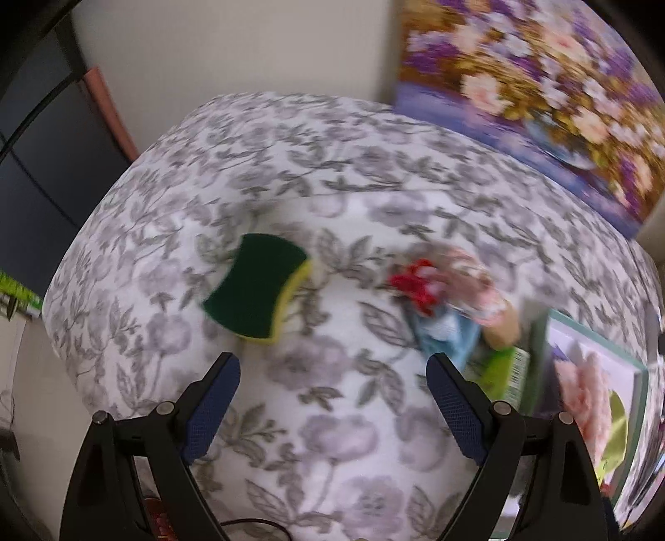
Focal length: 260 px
(1) Is the spot at pixel (x=264, y=317) or is the spot at pixel (x=513, y=197) the farther one from the camera?
Solution: The spot at pixel (x=513, y=197)
(2) Estimate how far from the lens the spot at pixel (x=369, y=168) is.
Solution: Approximately 315 mm
(3) Seen from the camera, which is farther off, the spot at pixel (x=404, y=462) or the spot at pixel (x=326, y=100)?
Solution: The spot at pixel (x=326, y=100)
(4) What distance is the green-and-yellow sponge at pixel (x=257, y=287) from the camera at?
Solution: Approximately 217 mm
(5) I want the one farther from the camera, the floral counter at pixel (x=332, y=436) or the spot at pixel (x=239, y=180).
Solution: The spot at pixel (x=239, y=180)
(6) Estimate the camera's range to the spot at pixel (x=481, y=237).
Solution: Approximately 259 mm
